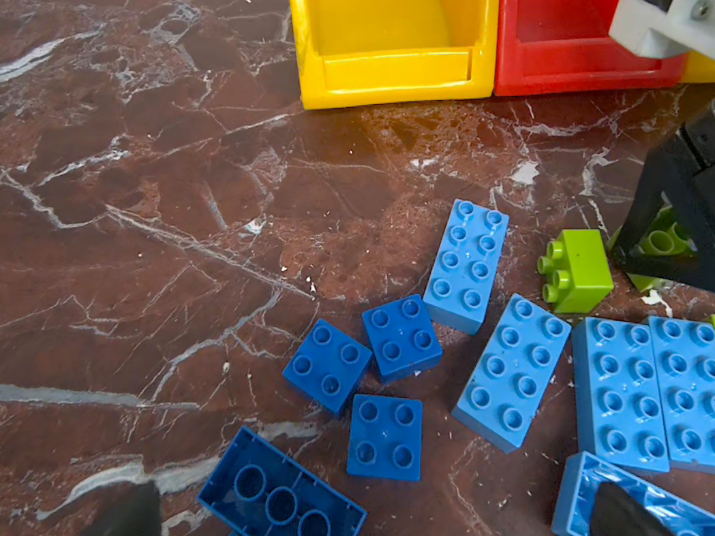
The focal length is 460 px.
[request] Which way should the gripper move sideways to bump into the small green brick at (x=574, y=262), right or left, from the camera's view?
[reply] Right.
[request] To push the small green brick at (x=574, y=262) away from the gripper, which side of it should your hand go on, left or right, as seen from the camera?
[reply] Left.
